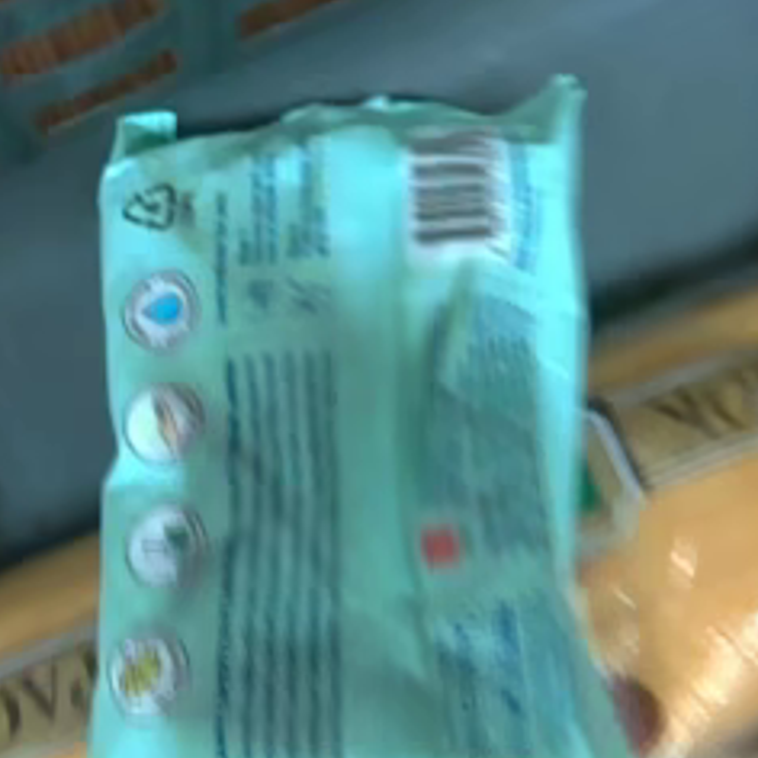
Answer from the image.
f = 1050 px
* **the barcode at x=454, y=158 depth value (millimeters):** 163
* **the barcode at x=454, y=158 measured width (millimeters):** 14
